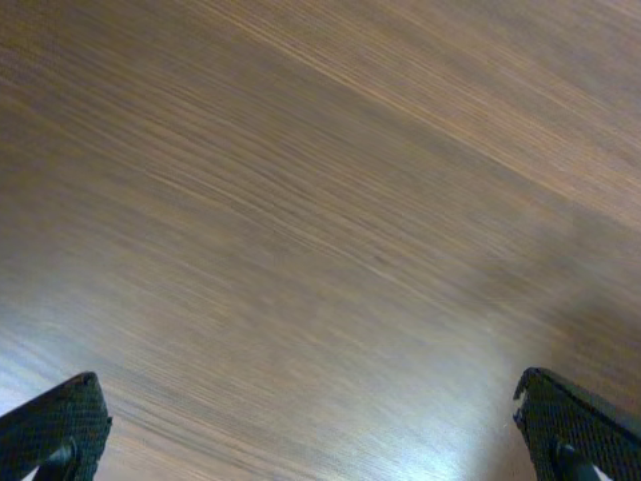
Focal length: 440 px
viewer distance to pixel (x=493, y=315): 0.297 m
Euclidean distance pixel (x=564, y=140) to pixel (x=521, y=185): 0.040 m
distance from camera to pixel (x=22, y=397): 0.295 m
pixel (x=343, y=298) distance from lens: 0.293 m
pixel (x=171, y=274) distance from lens: 0.289 m
pixel (x=564, y=140) depth: 0.287 m
line length pixel (x=493, y=315) to pixel (x=343, y=298): 0.104 m
